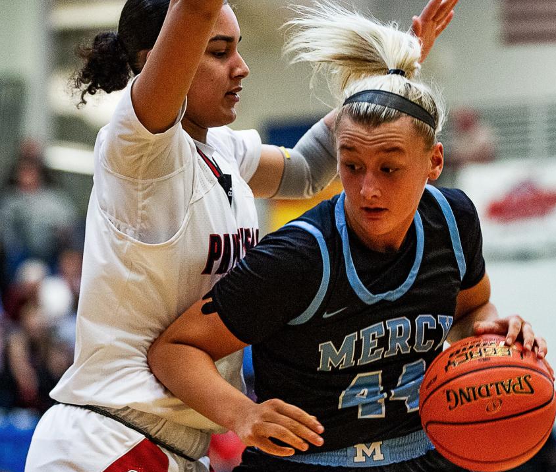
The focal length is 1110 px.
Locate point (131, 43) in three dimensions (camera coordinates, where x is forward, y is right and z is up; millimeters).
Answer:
(2826, -370, 487)

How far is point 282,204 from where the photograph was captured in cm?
1538

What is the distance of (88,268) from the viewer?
8.78 feet

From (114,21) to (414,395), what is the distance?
13.8 meters

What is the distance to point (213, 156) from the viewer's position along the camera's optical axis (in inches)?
113

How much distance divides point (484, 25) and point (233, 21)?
13392 millimetres

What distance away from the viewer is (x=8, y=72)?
14.9m

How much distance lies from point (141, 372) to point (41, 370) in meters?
7.11

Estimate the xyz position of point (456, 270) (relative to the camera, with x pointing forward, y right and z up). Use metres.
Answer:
(2.76, 0.45, -0.09)

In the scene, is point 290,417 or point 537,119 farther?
point 537,119

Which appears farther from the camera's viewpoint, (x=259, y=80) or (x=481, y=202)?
(x=259, y=80)

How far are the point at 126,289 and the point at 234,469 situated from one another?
1.86 feet

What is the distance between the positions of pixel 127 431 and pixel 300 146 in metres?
1.14

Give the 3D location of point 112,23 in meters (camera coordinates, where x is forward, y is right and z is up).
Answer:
(15.57, -2.30, 2.96)

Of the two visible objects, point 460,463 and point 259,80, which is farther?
point 259,80

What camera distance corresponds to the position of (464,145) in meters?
14.6

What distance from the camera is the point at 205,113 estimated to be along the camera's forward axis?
2.82 m

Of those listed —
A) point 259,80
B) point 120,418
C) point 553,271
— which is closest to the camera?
point 120,418

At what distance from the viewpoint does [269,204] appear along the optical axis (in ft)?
51.3

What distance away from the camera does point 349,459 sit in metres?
2.65

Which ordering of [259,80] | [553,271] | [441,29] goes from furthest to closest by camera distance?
[259,80]
[553,271]
[441,29]

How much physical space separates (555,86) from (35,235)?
24.3ft

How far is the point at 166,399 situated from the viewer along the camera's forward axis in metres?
2.65
